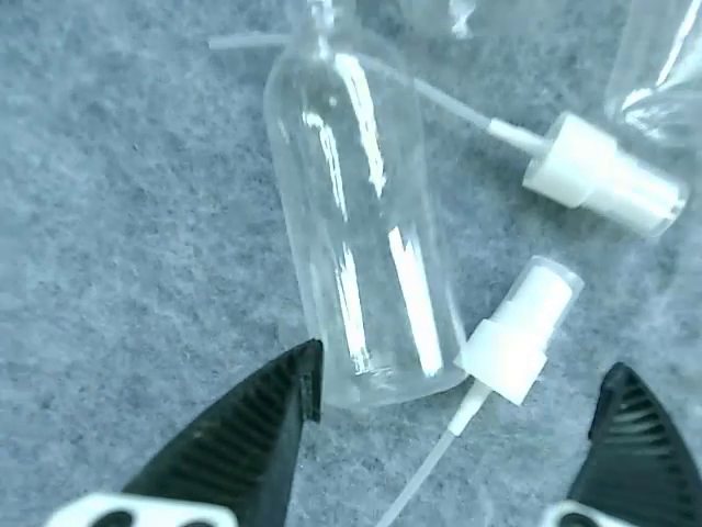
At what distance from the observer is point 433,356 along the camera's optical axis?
159 mm

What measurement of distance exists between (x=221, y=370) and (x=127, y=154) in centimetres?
7.7

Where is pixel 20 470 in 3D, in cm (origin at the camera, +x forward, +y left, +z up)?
(16.3, 11.4, -6.9)

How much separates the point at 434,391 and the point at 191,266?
0.09 meters

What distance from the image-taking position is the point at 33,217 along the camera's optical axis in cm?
16.4

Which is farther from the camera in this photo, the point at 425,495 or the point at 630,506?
the point at 425,495

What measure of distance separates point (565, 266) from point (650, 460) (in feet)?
0.26

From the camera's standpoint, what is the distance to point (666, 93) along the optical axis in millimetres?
156

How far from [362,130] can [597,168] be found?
2.79 inches

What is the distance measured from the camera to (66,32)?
16.3 cm

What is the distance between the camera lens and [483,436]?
6.25 inches

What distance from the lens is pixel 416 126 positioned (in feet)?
0.52

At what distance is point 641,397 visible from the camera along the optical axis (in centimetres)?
10.4

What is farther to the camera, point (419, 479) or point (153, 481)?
point (419, 479)

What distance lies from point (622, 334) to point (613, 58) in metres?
0.09

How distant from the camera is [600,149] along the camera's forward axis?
0.463 feet

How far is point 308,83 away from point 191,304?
0.08 m

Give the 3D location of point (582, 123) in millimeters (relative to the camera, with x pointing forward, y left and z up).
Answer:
(144, -63, 41)

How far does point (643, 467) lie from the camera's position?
0.09m

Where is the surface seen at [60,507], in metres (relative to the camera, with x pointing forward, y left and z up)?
(0.163, 0.100, -0.081)

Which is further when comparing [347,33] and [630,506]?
[347,33]
